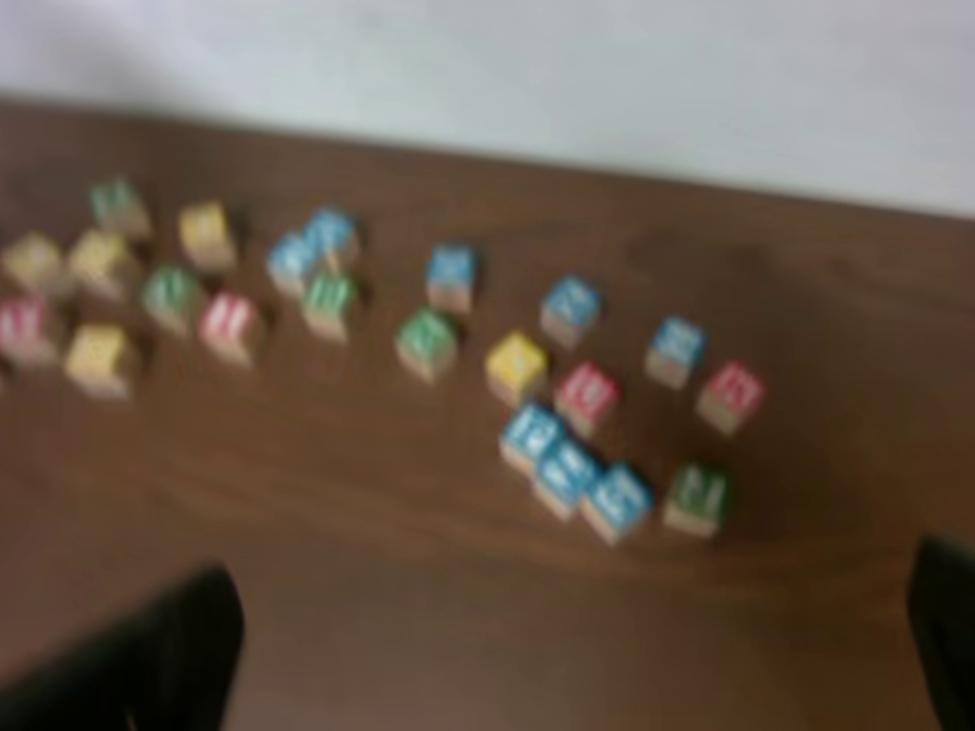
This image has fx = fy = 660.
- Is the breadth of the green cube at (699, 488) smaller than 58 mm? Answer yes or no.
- yes
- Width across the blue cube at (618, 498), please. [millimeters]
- I'd estimate 39 mm.
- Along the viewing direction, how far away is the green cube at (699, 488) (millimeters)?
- 401 mm.
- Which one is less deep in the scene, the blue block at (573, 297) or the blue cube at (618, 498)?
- Going with the blue cube.
